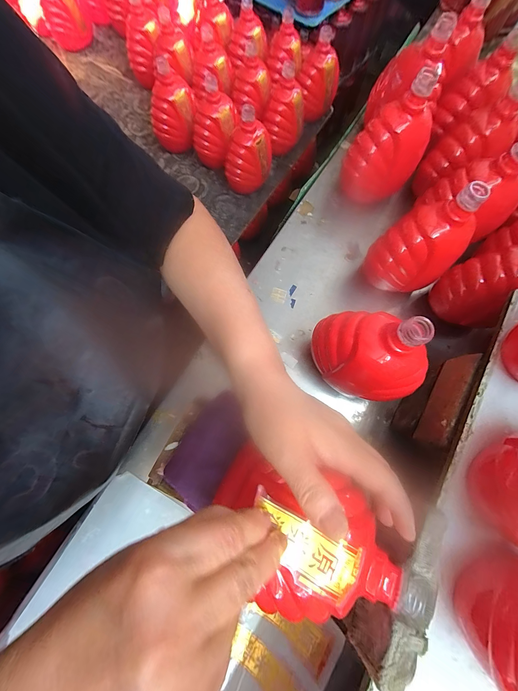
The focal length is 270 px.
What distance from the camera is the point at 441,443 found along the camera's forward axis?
27.2 centimetres

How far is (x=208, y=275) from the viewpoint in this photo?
263 millimetres

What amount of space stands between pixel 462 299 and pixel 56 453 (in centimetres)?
49.2

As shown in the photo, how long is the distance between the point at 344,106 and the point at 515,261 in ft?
4.36

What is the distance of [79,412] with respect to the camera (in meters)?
0.21

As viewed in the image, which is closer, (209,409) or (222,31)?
(209,409)

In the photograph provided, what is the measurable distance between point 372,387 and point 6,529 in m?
0.33

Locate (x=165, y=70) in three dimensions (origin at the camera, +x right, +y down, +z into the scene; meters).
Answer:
(-0.196, -0.573, 0.547)

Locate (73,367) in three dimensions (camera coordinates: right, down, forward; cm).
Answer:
(-14.0, 1.7, 20.2)

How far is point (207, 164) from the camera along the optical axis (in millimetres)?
659

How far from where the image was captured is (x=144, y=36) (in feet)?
2.06

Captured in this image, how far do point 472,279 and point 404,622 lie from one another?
372 mm

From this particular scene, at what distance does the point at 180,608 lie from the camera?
0.11 m

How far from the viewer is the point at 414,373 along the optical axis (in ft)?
0.92

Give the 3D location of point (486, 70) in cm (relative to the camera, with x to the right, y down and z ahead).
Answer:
(33.7, -40.9, 39.0)

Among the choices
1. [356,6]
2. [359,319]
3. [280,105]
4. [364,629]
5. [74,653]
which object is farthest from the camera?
[356,6]

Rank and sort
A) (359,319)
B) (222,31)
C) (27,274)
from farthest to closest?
(222,31)
(359,319)
(27,274)

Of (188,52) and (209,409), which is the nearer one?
(209,409)

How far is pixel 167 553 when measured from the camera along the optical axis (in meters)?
0.12

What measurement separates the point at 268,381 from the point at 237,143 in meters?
0.58

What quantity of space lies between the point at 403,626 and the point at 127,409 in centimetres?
26.2

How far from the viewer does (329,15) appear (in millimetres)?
738

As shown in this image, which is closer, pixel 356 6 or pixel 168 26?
pixel 168 26
